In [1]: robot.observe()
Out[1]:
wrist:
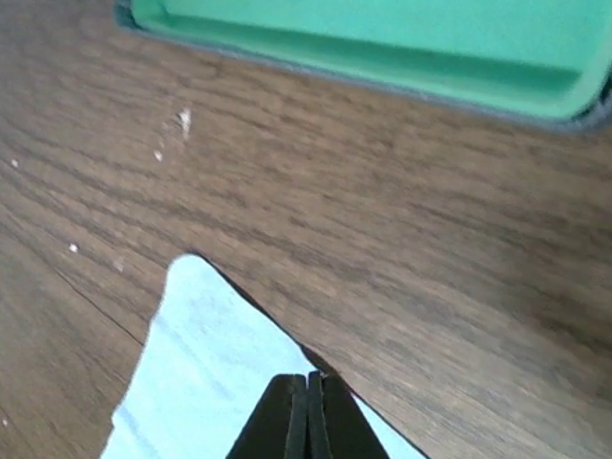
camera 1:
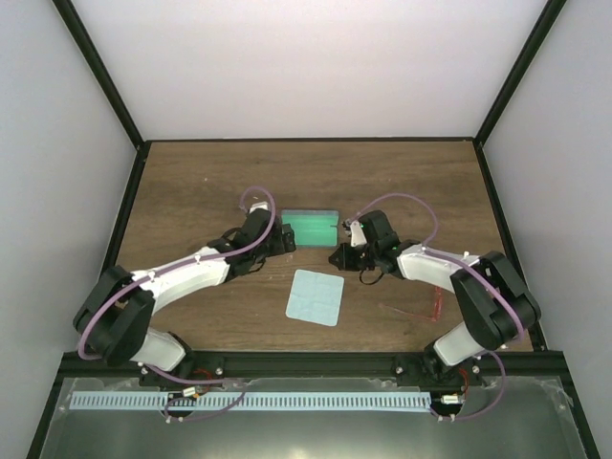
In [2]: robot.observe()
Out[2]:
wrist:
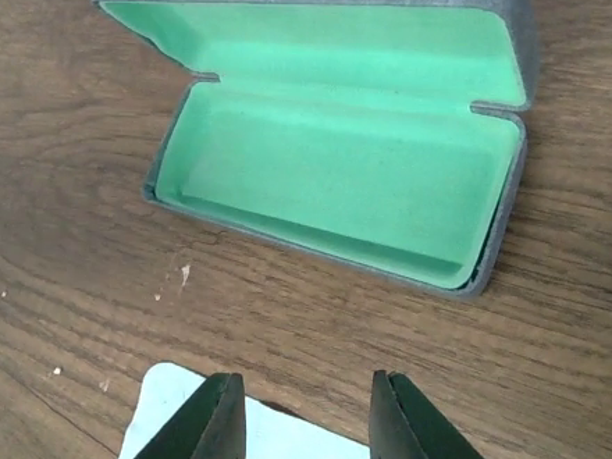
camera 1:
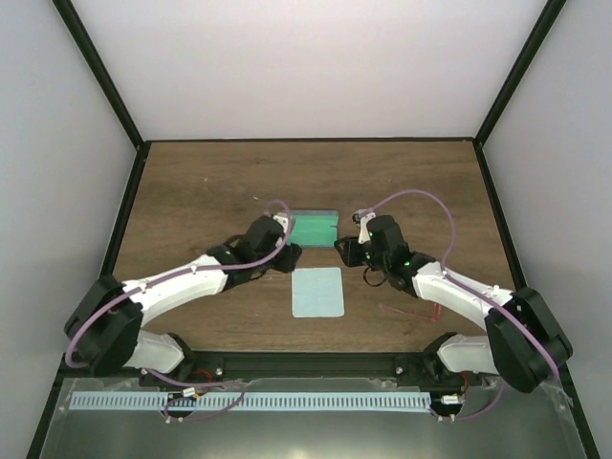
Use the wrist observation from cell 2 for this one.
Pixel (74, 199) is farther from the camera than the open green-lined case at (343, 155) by 72 mm.
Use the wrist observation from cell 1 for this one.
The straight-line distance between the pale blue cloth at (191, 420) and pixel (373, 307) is 84 mm.
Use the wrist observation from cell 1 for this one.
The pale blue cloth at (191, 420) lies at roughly 185 mm from the camera.
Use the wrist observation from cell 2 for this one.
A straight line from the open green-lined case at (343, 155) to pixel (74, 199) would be 164 mm long.
